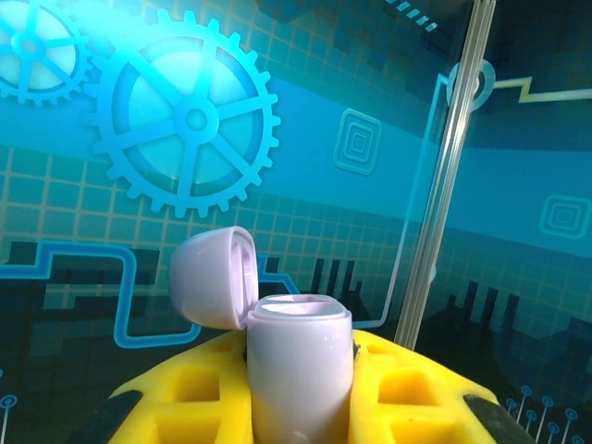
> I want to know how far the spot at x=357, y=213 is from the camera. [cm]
Approximately 75.2 cm
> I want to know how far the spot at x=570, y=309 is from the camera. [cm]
Approximately 65.1 cm
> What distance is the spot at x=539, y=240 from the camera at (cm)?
Approximately 70.2 cm
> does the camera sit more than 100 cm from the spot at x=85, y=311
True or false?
False
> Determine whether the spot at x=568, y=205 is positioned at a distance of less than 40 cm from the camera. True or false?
False
